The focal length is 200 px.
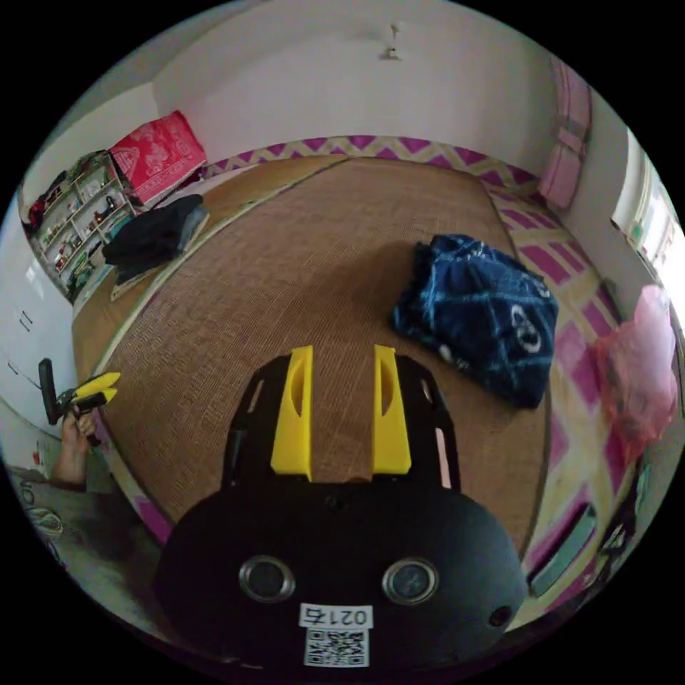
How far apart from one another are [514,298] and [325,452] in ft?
1.427

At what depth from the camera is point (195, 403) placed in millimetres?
307

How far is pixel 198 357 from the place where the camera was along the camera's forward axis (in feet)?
1.172

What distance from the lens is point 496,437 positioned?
250 millimetres

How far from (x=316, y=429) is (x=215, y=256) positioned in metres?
0.648

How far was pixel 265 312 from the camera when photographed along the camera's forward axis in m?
0.399

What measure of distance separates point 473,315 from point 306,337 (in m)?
0.295

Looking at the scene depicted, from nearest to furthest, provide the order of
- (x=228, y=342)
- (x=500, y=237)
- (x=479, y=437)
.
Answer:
(x=479, y=437), (x=228, y=342), (x=500, y=237)

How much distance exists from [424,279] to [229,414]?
419mm

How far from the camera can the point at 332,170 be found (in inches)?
39.39

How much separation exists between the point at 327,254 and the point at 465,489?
1.841 ft

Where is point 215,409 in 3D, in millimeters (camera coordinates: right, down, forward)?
(-225, 105, 297)

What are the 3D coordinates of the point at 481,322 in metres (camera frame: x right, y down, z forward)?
(0.228, -0.044, 0.297)

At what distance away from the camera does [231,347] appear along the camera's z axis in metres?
0.361

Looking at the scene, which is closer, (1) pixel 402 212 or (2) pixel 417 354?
(2) pixel 417 354

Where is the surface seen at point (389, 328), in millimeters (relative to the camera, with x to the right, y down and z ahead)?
(77, -36, 356)

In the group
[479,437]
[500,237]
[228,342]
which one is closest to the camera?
[479,437]

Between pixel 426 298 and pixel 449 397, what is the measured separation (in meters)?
0.168

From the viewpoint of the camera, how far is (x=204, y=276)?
0.504m

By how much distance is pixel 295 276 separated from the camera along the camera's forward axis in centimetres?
45.3

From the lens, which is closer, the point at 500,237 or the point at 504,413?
the point at 504,413

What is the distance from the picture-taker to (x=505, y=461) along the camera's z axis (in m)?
0.229
